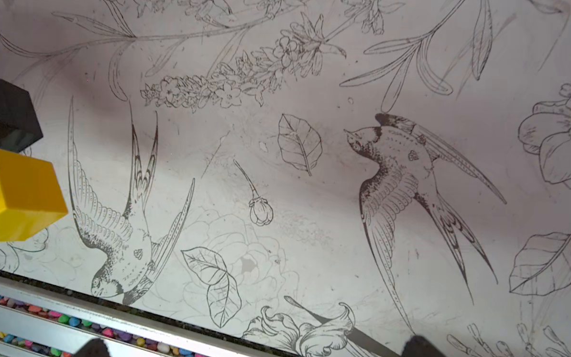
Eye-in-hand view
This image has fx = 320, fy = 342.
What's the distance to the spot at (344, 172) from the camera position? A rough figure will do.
Roughly 26 centimetres.
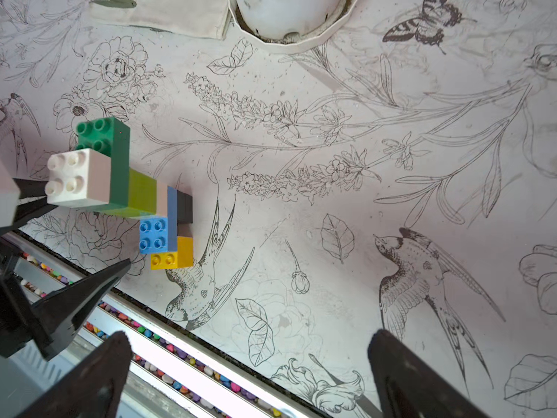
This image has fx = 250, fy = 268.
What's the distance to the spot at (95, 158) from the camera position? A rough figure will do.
Roughly 15 centimetres.
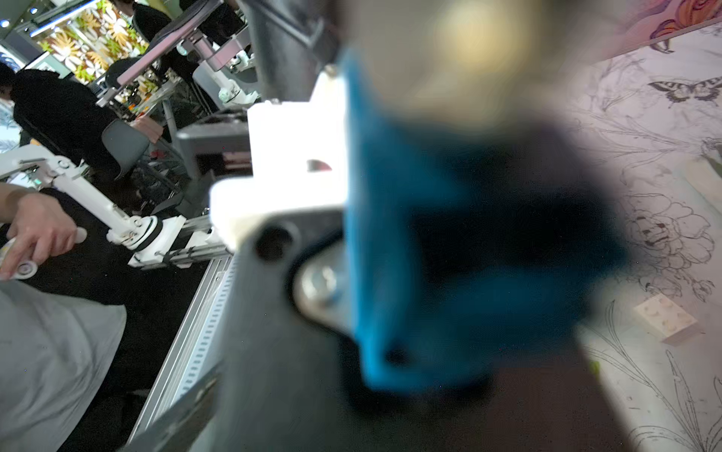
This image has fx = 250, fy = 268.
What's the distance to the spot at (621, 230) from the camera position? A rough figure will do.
Roughly 33 centimetres.
